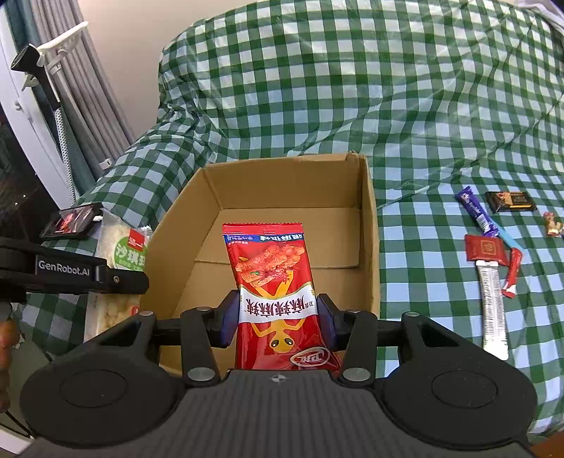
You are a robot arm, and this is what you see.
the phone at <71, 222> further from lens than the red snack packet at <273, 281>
yes
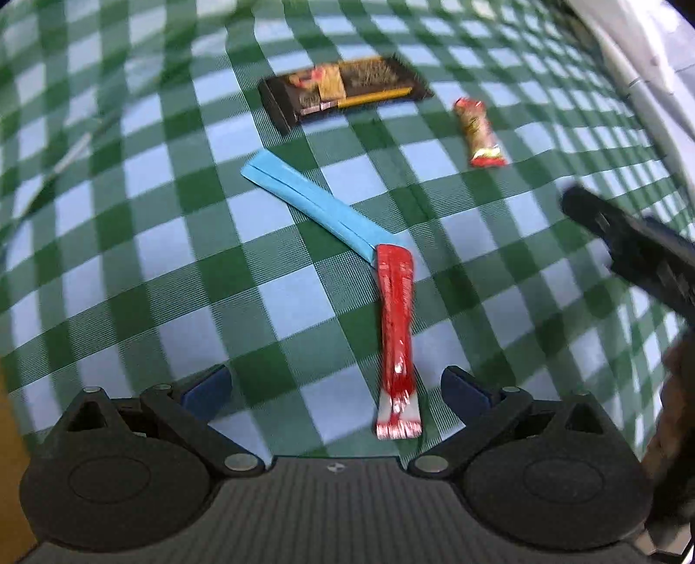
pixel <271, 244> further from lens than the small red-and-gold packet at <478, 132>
no
